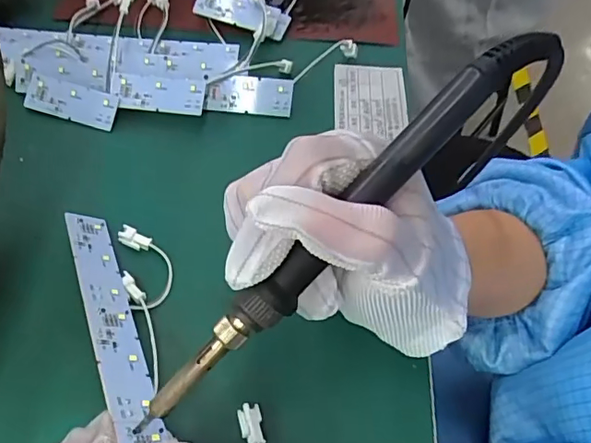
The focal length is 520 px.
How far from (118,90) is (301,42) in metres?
0.149

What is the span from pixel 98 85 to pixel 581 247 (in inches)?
12.17

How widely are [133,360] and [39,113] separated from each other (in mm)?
209

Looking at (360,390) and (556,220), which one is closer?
(360,390)

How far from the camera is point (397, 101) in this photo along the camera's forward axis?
39.1 centimetres

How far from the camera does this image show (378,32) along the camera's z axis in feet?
1.450

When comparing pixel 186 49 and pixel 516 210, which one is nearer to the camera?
pixel 516 210

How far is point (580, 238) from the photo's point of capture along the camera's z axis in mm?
284

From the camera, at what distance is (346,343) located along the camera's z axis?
0.844 feet

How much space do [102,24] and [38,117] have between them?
0.362ft

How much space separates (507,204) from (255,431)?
0.620 feet

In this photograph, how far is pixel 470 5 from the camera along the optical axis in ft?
3.361

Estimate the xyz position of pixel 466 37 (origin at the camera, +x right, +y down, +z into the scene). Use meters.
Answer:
(0.306, -0.334, 1.034)

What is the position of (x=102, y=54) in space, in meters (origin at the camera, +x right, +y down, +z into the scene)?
(-0.143, -0.123, 0.375)

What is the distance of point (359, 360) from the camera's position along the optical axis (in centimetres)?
25.7

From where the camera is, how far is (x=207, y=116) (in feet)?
1.180

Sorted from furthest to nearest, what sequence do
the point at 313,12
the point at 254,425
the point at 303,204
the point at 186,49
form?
the point at 313,12, the point at 186,49, the point at 254,425, the point at 303,204

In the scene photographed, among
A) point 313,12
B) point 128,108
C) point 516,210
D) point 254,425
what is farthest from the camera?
point 313,12

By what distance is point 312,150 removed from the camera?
0.185 meters

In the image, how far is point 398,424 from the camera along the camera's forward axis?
0.248 meters

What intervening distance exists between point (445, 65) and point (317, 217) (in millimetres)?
1048

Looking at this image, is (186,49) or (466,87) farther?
(186,49)

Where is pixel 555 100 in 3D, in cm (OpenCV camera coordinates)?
(69.7, -32.3, 156.3)
